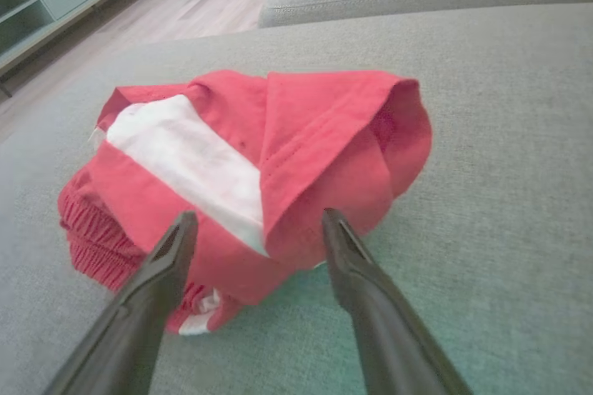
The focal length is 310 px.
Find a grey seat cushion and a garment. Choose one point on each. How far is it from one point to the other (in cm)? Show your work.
Grey seat cushion: pixel (511, 244), depth ≈ 13.7 cm
Garment: pixel (252, 150), depth ≈ 13.2 cm
Gap across the image ≈ 12.6 cm
Depth gap = 13.7 − 13.2 = 0.5 cm
Total distance = √(gap across the image² + depth gap²) = √(12.6² + 0.5²) = 12.6 cm
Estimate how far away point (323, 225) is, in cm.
10.1
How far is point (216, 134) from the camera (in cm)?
13.8
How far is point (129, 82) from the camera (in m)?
0.397
